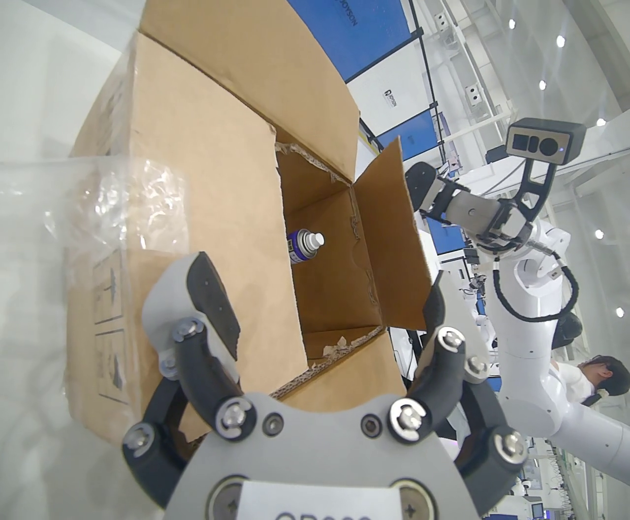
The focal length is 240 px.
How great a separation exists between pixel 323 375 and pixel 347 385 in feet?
0.137

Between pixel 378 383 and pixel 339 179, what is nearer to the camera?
pixel 378 383

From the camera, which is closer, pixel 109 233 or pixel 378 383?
pixel 109 233

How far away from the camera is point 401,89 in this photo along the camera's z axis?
2977mm

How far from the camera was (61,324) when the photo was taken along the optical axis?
7.15 inches

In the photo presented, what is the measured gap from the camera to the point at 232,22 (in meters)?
0.168

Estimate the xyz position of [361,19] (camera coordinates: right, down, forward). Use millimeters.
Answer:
(362, -2194, 2012)

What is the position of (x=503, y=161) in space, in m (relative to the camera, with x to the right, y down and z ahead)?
(4.925, -2.675, 6.112)

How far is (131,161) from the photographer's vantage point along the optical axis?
115 mm

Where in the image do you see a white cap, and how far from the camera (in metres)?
(317, 240), 0.321 metres

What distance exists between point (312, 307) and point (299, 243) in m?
0.135

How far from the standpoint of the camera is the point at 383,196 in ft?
1.020

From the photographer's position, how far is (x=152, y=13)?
4.93 inches

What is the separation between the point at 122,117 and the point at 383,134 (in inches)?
176.60

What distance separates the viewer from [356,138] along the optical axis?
0.377 meters

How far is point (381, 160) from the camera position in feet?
0.990

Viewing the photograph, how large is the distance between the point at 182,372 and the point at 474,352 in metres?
0.091

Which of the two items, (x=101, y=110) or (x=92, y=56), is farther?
(x=92, y=56)
